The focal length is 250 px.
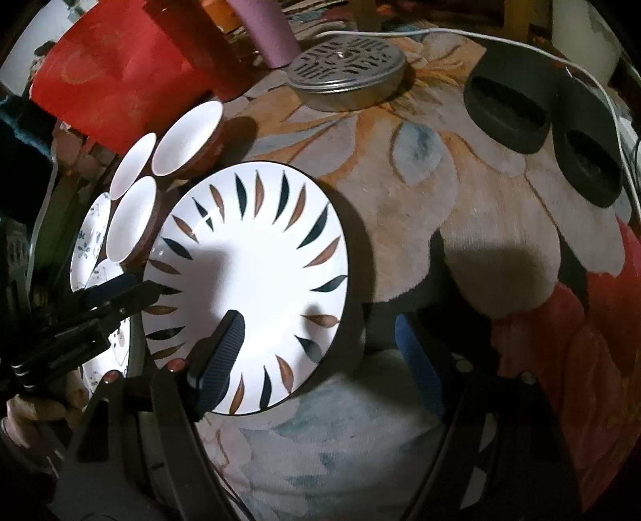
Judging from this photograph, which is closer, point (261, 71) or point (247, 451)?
point (247, 451)

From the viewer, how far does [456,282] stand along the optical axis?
5.73 inches

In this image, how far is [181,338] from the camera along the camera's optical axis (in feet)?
0.62

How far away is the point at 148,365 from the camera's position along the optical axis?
202 mm

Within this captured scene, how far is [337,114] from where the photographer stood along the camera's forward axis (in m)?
0.23

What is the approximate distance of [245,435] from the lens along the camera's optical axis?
155 mm

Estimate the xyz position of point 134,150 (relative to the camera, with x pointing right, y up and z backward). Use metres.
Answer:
(-0.290, 0.168, -0.286)

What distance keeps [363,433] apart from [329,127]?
0.26 meters

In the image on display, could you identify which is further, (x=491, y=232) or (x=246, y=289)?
(x=246, y=289)

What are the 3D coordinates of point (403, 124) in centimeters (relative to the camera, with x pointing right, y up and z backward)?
(8.1, 12.2, -19.7)

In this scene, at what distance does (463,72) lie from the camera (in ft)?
0.65

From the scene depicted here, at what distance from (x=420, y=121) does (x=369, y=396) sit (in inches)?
9.23

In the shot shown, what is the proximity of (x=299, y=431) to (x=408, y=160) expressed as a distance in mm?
229

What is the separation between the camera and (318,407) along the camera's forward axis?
14.8cm

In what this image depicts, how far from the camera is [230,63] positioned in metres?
0.26

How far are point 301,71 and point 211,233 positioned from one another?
0.20 m

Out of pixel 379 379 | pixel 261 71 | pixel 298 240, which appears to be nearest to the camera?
pixel 379 379

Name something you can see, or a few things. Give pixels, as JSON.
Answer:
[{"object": "white cable", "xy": [521, 43]}]
